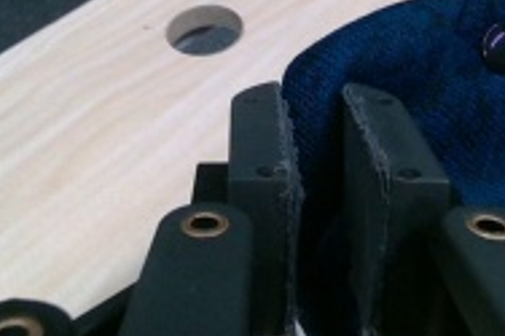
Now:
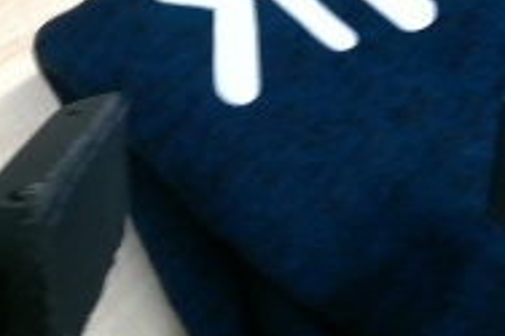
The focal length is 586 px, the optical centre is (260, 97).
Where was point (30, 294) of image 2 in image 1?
on the gripper
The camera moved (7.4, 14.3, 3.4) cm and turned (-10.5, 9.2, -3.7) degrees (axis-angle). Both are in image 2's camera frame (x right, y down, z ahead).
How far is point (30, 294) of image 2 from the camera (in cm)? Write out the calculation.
Match in image 1: it moves with the camera, so can't triangulate
Depth by eye ≈ 6.5 cm
